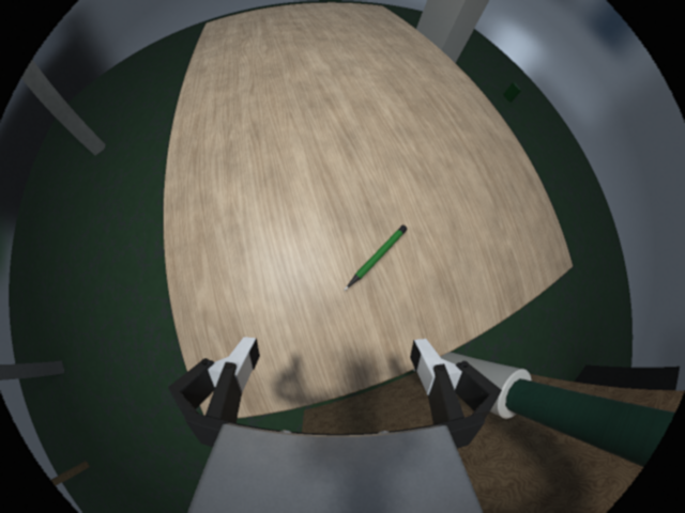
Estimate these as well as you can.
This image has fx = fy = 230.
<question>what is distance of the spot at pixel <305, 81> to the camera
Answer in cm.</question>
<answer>Its depth is about 37cm.</answer>
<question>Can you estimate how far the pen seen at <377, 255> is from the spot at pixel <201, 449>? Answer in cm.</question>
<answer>Approximately 143cm.</answer>
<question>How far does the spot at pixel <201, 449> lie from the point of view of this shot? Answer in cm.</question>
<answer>It's roughly 77cm from the lens.</answer>
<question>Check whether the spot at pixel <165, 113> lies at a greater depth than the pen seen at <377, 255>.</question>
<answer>Yes.</answer>
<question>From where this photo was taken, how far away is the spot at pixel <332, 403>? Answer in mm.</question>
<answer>Somewhere near 931mm.</answer>
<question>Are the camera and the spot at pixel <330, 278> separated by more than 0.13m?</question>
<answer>Yes.</answer>
